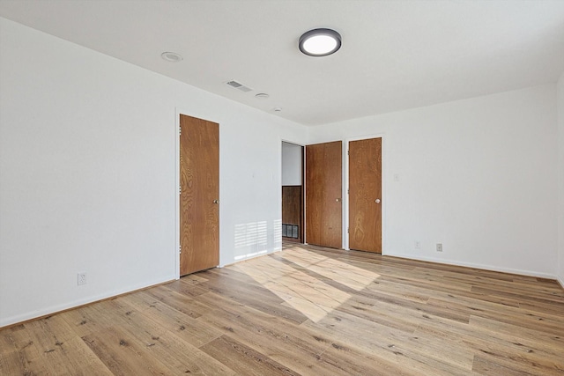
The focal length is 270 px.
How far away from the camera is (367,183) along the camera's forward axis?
4973mm

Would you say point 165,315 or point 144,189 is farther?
point 144,189

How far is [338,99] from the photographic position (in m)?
4.11

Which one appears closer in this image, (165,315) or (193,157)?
(165,315)

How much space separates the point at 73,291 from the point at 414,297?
11.2 feet

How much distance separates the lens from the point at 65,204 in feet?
8.27

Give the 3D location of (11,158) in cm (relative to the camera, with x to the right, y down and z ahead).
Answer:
(-226, -25, 225)

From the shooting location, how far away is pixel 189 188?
3.59 metres

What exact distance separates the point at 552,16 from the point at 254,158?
3.66 meters

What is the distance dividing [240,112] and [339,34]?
2.27 metres

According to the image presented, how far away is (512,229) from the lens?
3.70 meters

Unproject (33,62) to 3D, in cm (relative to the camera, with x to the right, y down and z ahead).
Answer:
(-219, -110, 237)

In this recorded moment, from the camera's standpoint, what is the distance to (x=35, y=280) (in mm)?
2352

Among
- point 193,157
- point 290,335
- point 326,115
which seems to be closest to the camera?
point 290,335

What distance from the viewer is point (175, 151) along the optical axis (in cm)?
342

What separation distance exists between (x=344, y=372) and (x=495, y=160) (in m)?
3.76

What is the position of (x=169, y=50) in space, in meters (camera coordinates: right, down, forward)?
(-1.13, -1.38, 2.70)

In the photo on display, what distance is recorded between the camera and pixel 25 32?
2316 millimetres

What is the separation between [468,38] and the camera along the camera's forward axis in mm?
2445

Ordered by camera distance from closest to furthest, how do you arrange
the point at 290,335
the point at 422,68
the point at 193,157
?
1. the point at 290,335
2. the point at 422,68
3. the point at 193,157

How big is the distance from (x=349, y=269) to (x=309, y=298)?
1.26m

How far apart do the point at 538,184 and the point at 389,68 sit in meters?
2.60

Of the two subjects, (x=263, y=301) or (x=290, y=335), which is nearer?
(x=290, y=335)
